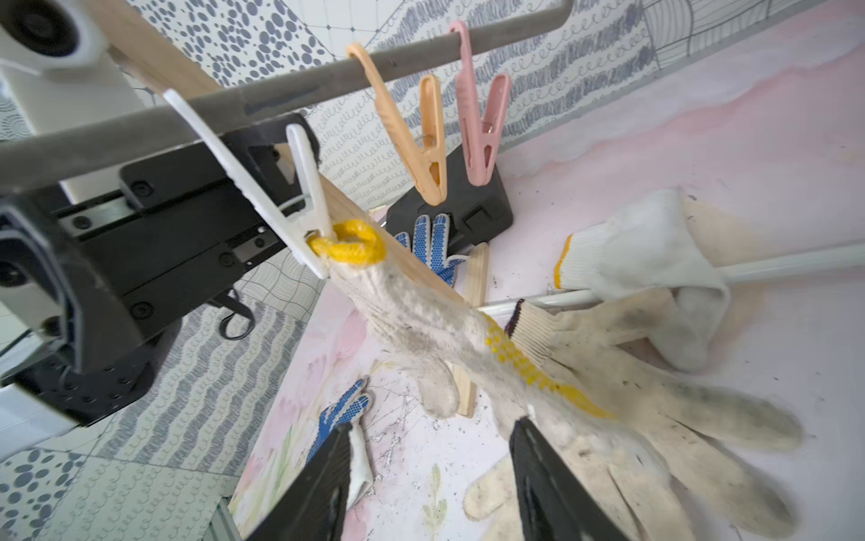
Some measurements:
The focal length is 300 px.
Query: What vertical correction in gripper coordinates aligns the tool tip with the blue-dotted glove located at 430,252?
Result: 0.105 metres down.
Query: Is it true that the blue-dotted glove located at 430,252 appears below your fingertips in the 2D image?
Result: No.
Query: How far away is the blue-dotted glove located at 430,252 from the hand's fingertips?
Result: 0.377 metres.
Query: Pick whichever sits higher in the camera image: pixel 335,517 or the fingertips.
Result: The fingertips.
